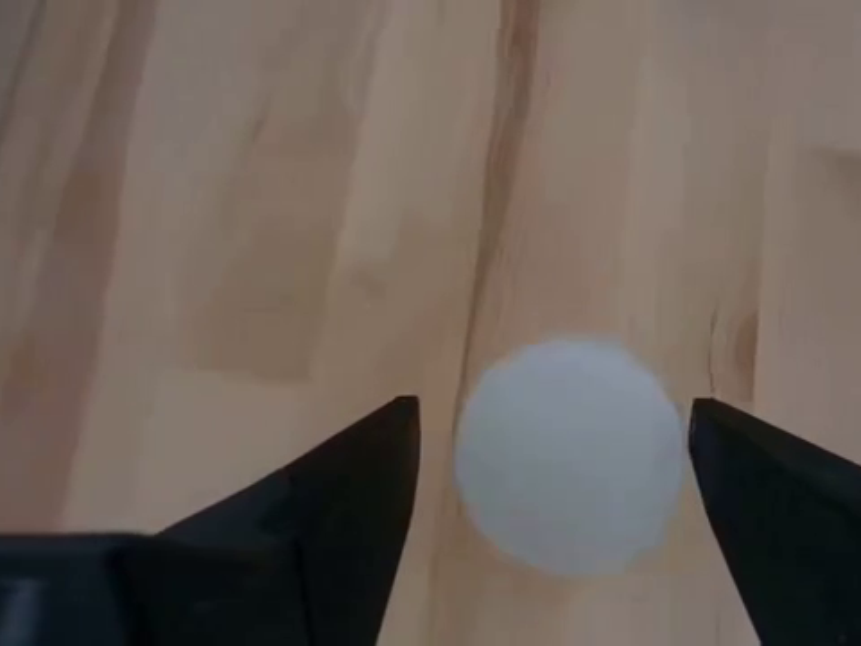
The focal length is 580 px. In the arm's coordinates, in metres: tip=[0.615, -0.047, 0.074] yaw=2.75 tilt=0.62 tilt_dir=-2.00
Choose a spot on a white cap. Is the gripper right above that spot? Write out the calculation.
White cap: pixel (567, 454)
Where the gripper would land: (566, 430)
Gap right in the image: about -0.001 m
Gap up in the image: about -0.005 m
Image right, in the arm's axes = (cos(yaw), sin(yaw)) = (cos(2.75), sin(2.75)) = (-0.924, 0.382)
Image up, in the arm's axes = (-sin(yaw), cos(yaw)) = (-0.382, -0.924)
Move = gap right * image right + gap up * image up = -0.001 * (-0.924, 0.382) + (-0.005) * (-0.382, -0.924) = (0.003, 0.004) m
Goal = tip + move = (0.615, -0.047) + (0.003, 0.004) = (0.618, -0.043) m
Length of the move = sqrt(0.003^2 + 0.004^2) = 0.005 m
Lined up (within 0.02 m)? 0.005 < 0.02, so yes
